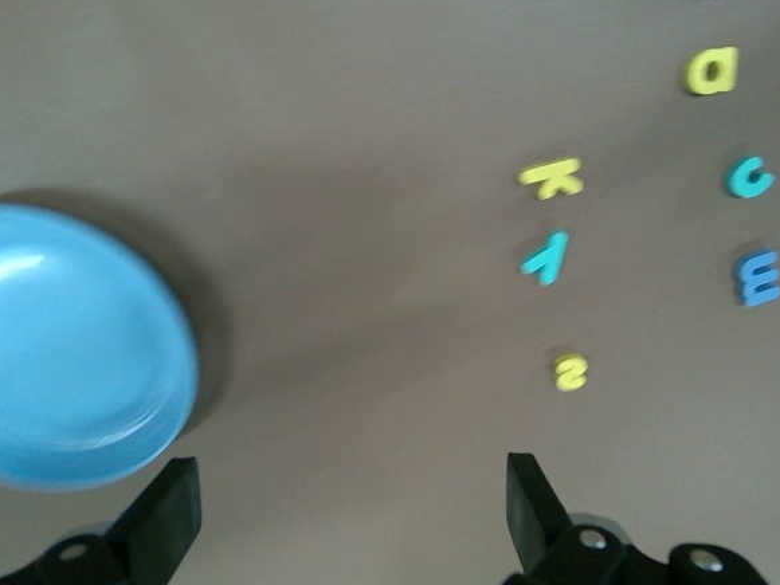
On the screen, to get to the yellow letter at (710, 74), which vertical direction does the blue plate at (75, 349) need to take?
up
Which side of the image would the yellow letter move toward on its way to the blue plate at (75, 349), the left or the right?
left
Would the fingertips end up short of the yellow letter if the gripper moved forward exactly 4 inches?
yes
